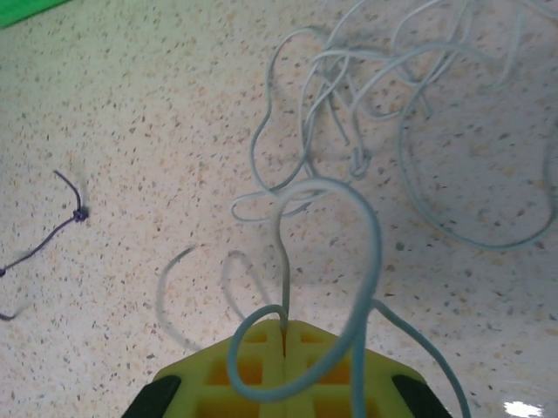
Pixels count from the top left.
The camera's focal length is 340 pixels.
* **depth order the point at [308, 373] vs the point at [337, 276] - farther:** The point at [337, 276]
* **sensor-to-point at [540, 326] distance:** 12.7 centimeters
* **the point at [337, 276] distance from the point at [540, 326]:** 7.8 centimeters
